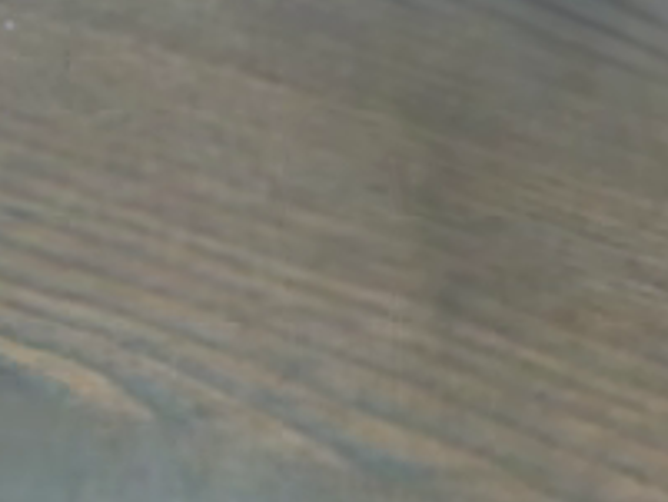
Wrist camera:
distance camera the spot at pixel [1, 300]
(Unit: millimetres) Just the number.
426
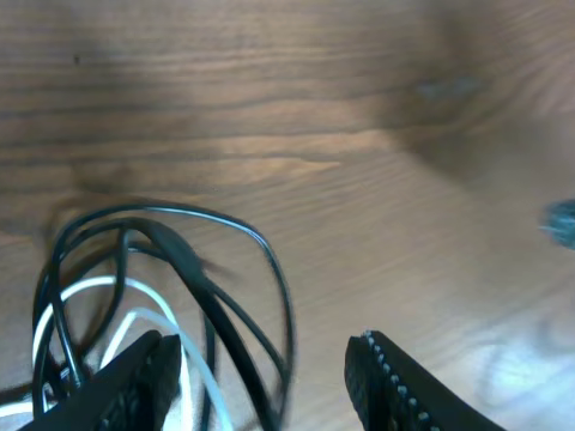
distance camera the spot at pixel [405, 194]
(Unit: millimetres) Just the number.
309
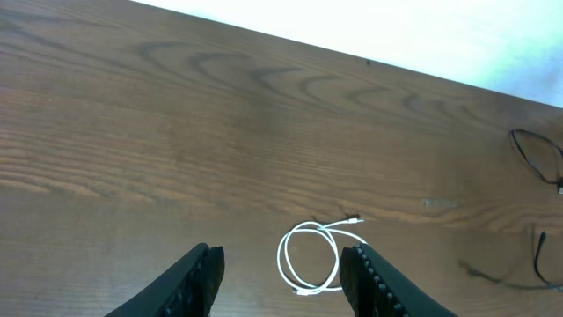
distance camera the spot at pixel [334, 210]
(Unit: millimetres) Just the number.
497
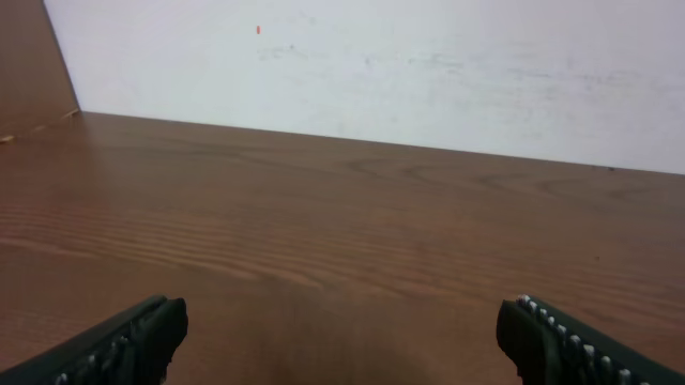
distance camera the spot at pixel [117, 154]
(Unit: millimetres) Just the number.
519
